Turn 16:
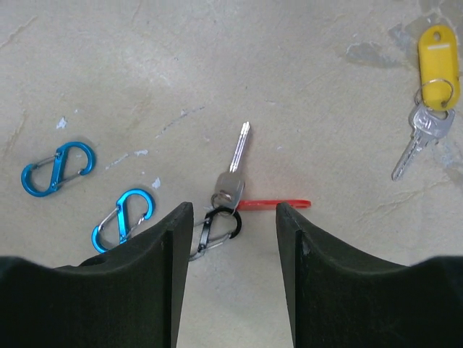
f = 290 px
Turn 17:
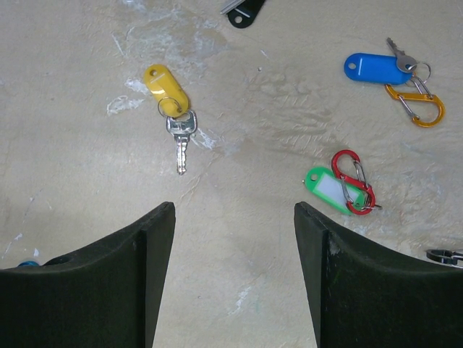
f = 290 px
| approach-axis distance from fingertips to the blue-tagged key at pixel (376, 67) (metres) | 0.116 |
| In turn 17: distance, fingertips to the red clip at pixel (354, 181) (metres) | 0.112 |
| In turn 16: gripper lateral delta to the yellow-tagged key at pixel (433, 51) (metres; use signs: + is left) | -0.116 |
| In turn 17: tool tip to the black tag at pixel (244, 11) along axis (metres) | 0.162 |
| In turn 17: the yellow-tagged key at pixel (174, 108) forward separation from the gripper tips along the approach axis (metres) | 0.106 |
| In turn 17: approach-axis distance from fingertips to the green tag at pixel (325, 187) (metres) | 0.051 |
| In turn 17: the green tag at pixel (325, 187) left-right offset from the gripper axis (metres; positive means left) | -0.071 |
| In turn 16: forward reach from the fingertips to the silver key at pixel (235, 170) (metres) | 0.036 |
